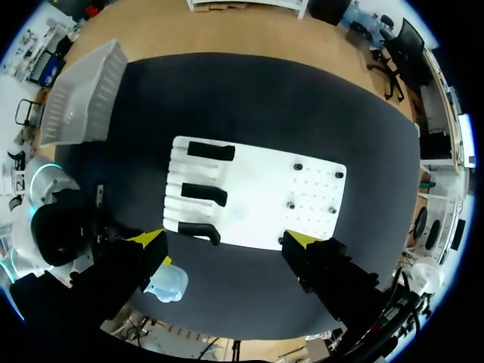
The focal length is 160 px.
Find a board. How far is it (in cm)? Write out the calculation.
Position in the image: (257, 197)
Endpoints: (245, 247), (261, 147)
Size in the image = √((261 − 245)² + (247 − 147)²) = 101 px
Real size ≈ 16.0 cm
Depth = focal length × real size ÷ size in the image = 160 × 16.0 ÷ 101 = 25.3 cm
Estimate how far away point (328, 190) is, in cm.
23.1
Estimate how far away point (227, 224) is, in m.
0.243
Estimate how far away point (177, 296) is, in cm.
9.9
